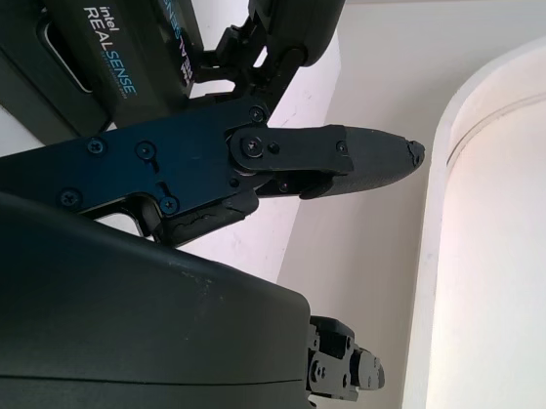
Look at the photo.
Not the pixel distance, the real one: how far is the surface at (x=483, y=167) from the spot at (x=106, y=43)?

Around 94.4cm

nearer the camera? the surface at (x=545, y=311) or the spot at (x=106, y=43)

The spot at (x=106, y=43)

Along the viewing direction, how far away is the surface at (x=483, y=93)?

Around 90.5cm

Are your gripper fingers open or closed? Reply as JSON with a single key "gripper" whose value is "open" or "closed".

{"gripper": "open"}

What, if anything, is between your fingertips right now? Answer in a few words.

Nothing at all.

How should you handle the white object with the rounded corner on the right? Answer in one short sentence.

Approach its raised edge slowly and grip it gently so you don't knock or scrape it.

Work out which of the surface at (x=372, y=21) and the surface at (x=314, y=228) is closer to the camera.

The surface at (x=314, y=228)

